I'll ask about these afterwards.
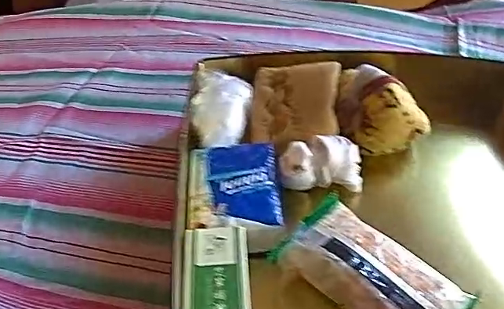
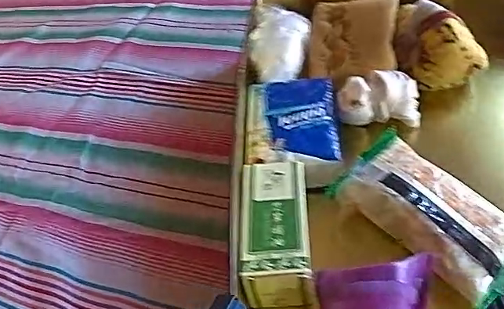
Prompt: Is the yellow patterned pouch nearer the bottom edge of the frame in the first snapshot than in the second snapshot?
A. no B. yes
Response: B

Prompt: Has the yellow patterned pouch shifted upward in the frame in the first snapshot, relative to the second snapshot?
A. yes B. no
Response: B

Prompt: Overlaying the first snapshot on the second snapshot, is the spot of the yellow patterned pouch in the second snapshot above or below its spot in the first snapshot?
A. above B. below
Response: A

